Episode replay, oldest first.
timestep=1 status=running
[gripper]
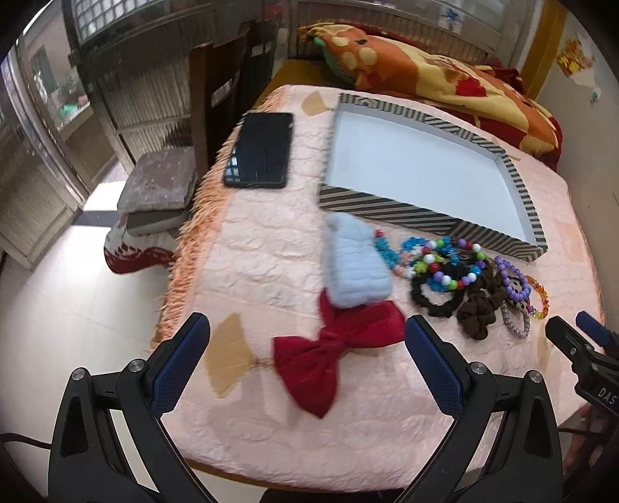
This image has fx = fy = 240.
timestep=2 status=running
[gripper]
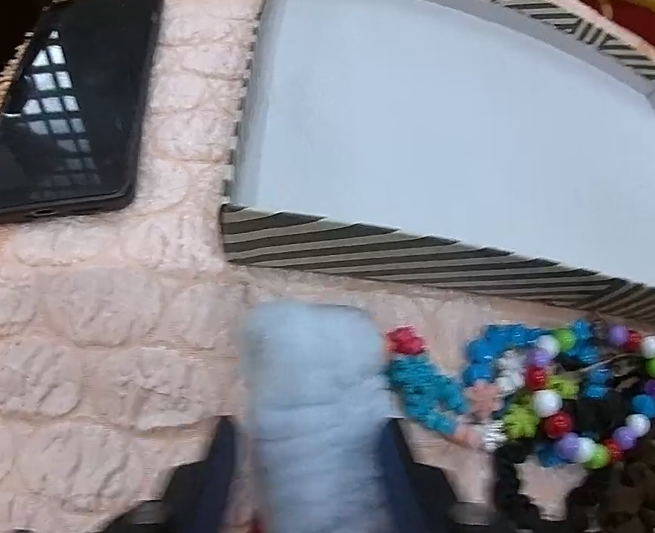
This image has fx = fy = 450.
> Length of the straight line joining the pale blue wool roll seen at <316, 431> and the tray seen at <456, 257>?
7.2 cm
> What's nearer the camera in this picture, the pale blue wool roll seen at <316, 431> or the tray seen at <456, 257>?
the pale blue wool roll
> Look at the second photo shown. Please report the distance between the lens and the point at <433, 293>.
16.8 cm
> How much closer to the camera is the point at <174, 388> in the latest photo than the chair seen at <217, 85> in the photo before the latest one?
20.1 cm
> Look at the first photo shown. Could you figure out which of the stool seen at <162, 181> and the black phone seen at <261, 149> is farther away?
the stool
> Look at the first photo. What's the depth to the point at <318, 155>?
29.0 cm
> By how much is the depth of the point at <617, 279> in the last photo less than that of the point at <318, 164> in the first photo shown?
13.6 cm
